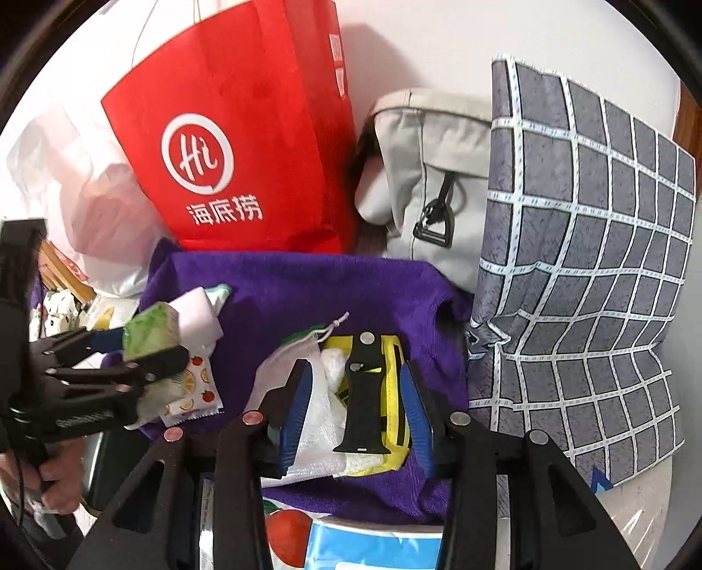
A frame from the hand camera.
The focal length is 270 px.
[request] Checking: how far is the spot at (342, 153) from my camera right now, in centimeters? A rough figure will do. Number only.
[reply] 22
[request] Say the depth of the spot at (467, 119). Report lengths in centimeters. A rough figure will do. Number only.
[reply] 14
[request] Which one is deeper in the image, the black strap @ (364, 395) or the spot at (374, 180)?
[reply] spot at (374, 180)
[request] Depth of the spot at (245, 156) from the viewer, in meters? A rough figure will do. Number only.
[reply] 0.18
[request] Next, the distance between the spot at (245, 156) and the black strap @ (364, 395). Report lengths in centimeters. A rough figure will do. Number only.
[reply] 20
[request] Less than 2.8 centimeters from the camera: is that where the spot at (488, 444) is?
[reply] no
